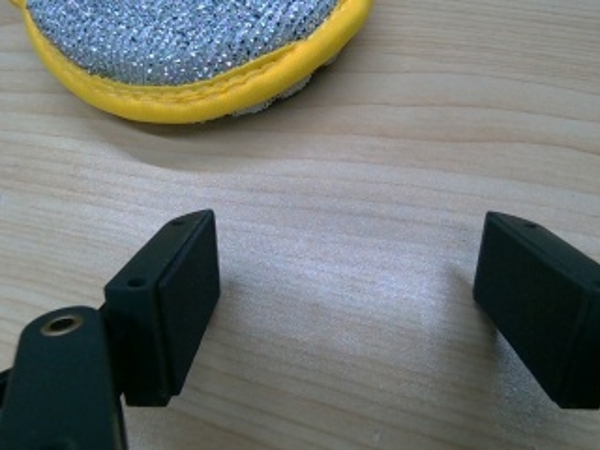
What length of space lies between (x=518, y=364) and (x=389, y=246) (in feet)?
0.147

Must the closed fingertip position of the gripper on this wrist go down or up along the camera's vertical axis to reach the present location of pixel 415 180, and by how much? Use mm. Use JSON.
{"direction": "up", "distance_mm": 20}

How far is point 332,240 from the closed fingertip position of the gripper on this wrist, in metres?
0.008

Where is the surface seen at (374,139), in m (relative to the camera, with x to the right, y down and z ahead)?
(0.025, -0.028, 0.134)

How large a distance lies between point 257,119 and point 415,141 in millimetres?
53

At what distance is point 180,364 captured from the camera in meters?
0.073

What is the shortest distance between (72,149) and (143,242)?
0.044 metres

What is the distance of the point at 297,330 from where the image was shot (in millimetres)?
107

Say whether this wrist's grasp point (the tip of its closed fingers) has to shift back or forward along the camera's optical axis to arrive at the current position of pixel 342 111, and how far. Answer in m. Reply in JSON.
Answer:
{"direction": "forward", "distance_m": 0.028}

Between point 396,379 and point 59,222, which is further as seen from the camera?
point 59,222

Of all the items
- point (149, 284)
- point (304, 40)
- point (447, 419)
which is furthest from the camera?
point (304, 40)

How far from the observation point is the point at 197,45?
11.4 centimetres

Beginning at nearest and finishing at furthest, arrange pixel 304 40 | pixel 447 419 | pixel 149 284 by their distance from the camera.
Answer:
pixel 149 284 → pixel 447 419 → pixel 304 40

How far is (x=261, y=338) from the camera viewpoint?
0.107 m

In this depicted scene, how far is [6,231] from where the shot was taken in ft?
0.401

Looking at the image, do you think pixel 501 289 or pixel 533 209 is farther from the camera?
pixel 533 209

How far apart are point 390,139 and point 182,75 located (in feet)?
0.220

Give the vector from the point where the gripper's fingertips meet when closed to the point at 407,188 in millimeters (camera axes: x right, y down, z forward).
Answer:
(21, -18, 14)

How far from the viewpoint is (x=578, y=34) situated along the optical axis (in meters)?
0.156

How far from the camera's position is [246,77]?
11.7 cm

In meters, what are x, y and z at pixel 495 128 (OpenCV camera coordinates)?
(0.067, -0.033, 0.136)

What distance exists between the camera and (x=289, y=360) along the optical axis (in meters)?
0.104

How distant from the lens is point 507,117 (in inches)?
5.42

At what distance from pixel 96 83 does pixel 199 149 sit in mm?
34

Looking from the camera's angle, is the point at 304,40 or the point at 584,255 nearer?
the point at 584,255

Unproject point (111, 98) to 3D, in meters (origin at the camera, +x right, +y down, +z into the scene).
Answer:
(-0.054, -0.036, 0.118)

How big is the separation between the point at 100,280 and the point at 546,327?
0.356ft
